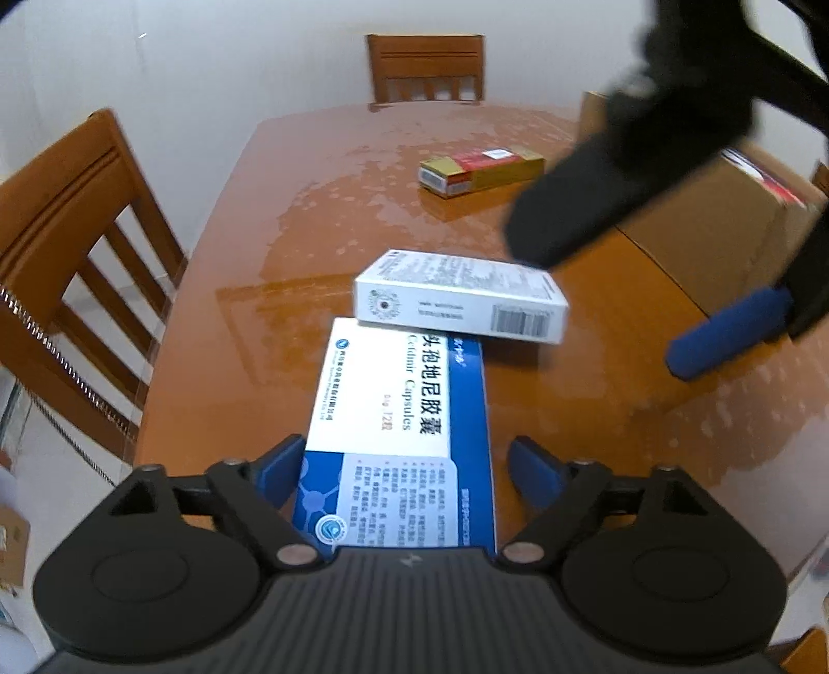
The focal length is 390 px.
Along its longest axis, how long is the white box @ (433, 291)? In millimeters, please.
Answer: 101 millimeters
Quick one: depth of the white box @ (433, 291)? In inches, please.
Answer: 6.9 inches
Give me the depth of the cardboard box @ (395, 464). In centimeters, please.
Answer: 13.6 centimeters
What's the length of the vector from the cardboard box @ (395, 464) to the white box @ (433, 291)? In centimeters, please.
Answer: 8.0 centimeters
